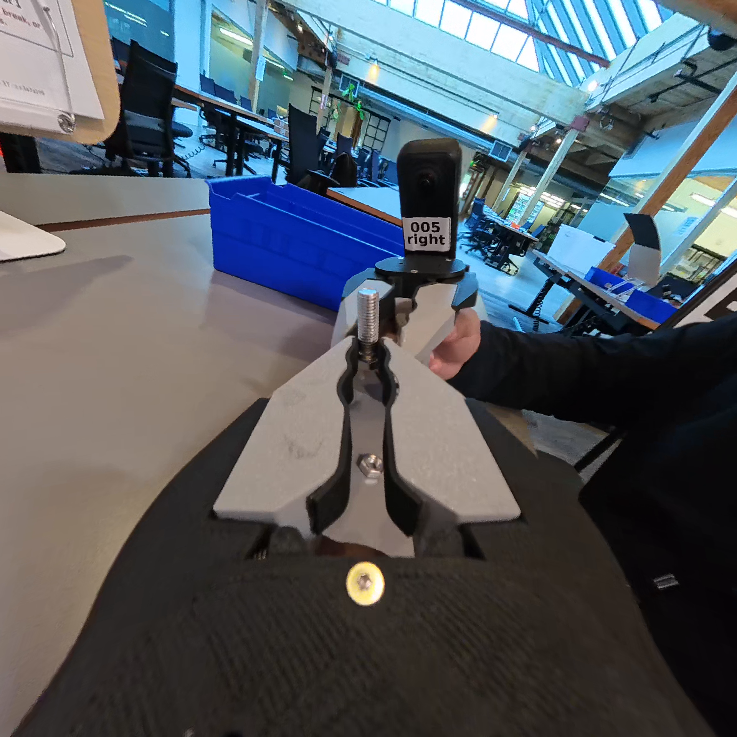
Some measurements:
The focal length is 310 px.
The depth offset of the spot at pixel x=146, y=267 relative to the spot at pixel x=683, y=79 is -3.48 m.
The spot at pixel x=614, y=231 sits 4.71 m from the camera.
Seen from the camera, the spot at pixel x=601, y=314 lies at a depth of 2.12 m.
